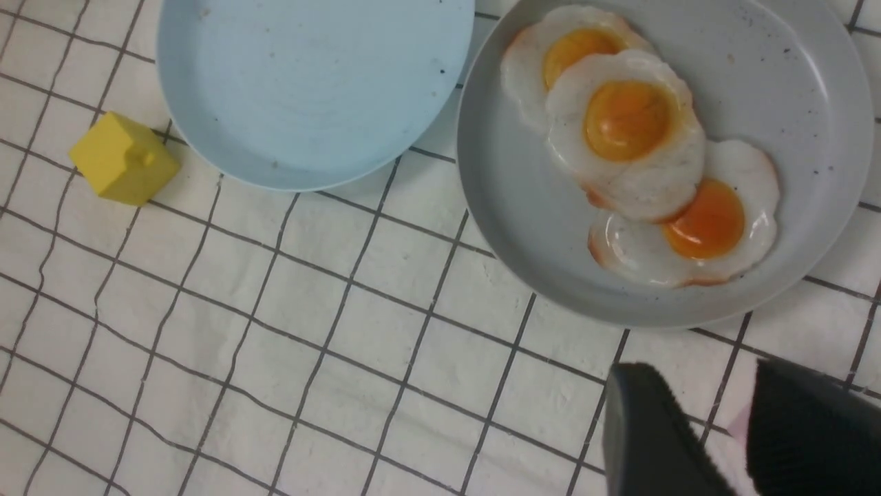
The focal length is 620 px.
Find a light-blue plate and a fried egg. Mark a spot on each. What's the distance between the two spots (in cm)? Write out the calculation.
Light-blue plate: pixel (307, 83), depth ~ 35.7 cm
Fried egg: pixel (696, 250), depth ~ 29.4 cm
Offset in the image plane ~ 21.9 cm
Depth offset = 35.7 - 29.4 = 6.3 cm
Total distance = sqrt(offset in the image plane**2 + depth offset**2) = sqrt(21.9**2 + 6.3**2) = 22.8 cm
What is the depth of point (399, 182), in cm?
33.9
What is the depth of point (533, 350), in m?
0.314
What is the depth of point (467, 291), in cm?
32.4
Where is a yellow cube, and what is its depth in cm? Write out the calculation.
Pixel: (124, 160)
Edge pixels: (93, 188), (153, 133)
Span in the image = sqrt((153 - 93)**2 + (188 - 133)**2) = 81 px
Actual span ~ 4.6 cm
Distance from the camera = focal length * actual span / span in the image = 620 * 4.6 / 81 = 35.2 cm
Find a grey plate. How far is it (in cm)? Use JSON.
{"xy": [781, 98], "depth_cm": 29.8}
